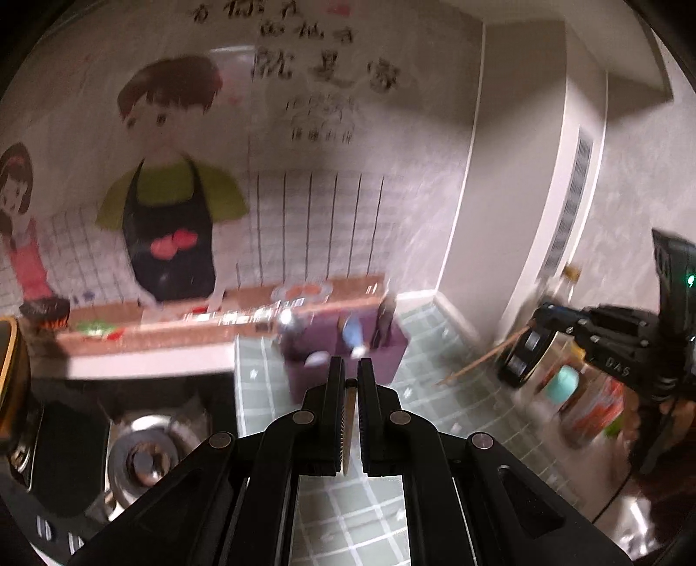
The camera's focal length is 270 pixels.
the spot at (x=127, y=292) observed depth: 37 centimetres
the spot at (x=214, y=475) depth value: 4 centimetres
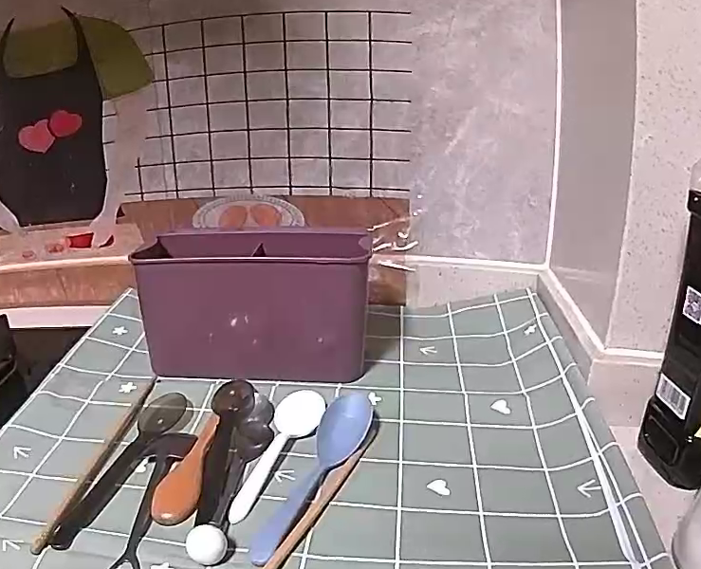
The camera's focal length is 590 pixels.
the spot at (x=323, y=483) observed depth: 35 centimetres
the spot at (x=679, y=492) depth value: 34 centimetres
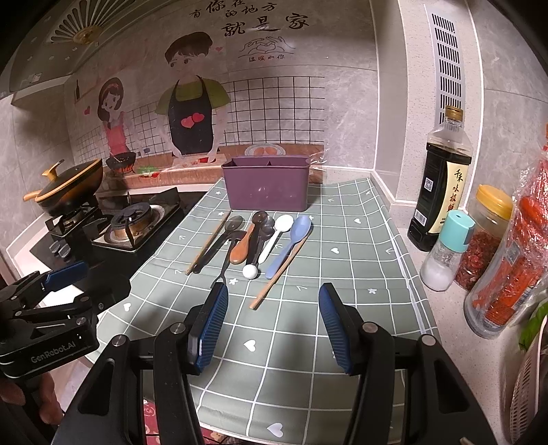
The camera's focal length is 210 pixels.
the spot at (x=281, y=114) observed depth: 50 centimetres
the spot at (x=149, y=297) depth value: 27 centimetres
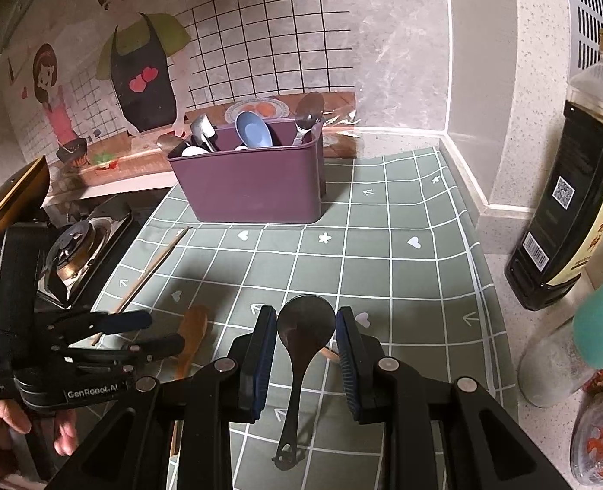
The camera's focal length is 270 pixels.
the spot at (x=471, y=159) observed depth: 27 centimetres
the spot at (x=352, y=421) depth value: 16 centimetres
